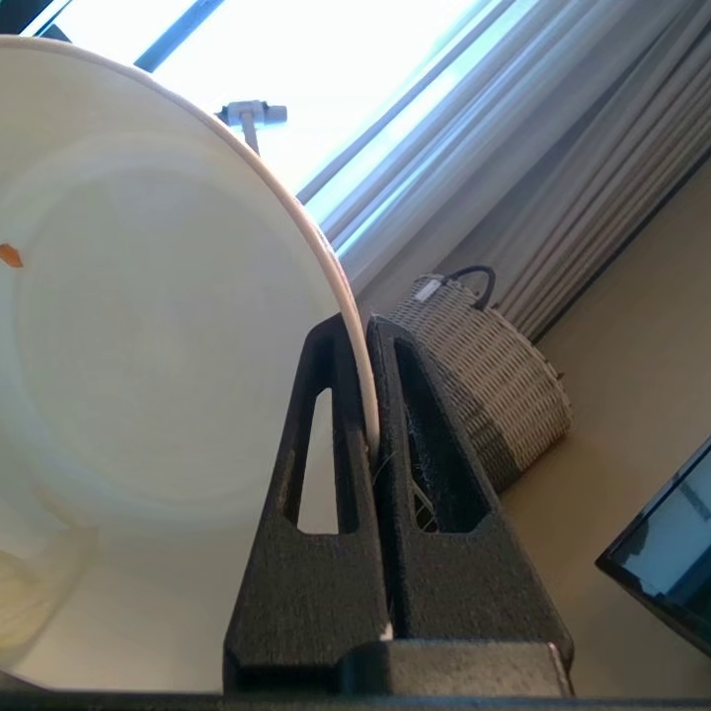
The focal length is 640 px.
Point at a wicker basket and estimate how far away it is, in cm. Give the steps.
Location: (503, 383)
Edge pixels: (428, 274), (540, 454)
Size in the image = √((540 − 428)² + (454 − 274)²) = 212 px
Actual size ≈ 43.5 cm
Depth = focal length × actual size ÷ size in the image = 640 × 43.5 ÷ 212 = 131.3 cm
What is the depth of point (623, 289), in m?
1.58
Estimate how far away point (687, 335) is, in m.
1.31
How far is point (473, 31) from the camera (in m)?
1.64
